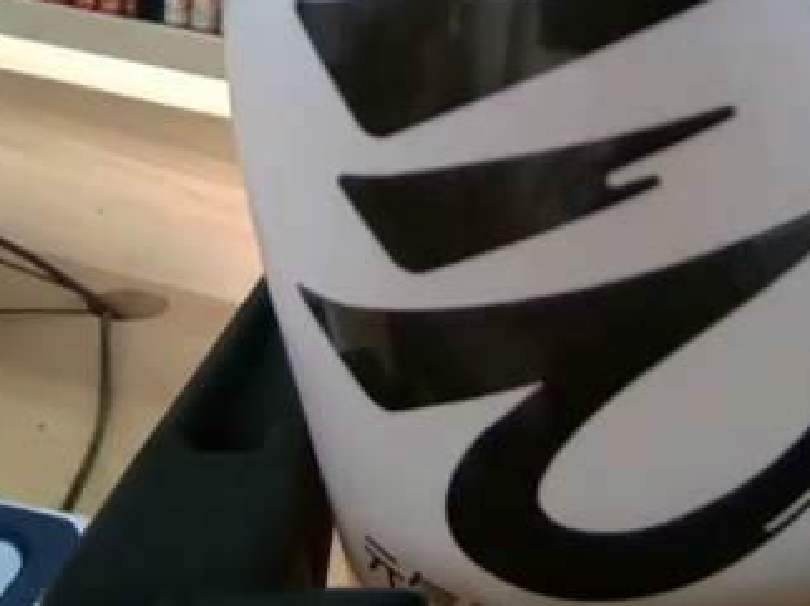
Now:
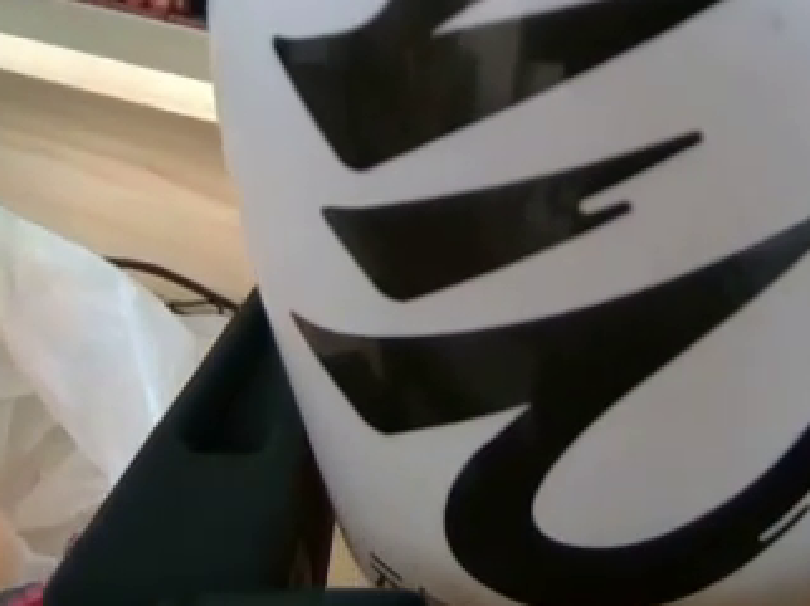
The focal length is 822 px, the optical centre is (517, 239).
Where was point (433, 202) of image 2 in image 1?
moved
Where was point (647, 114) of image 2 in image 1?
moved
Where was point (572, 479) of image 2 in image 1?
moved
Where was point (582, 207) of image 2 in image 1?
moved
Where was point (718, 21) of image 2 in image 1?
moved
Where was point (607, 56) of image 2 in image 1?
moved
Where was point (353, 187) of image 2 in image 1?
moved
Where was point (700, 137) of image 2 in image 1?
moved
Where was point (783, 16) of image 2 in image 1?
moved
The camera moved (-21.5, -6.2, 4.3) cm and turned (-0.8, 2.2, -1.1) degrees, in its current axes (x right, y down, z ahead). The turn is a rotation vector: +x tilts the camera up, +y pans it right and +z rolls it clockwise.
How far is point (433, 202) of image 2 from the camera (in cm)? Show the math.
In image 1: it moved, so can't triangulate
Estimated depth ≈ 5.6 cm
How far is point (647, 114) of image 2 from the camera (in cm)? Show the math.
In image 1: it moved, so can't triangulate
Estimated depth ≈ 5.1 cm
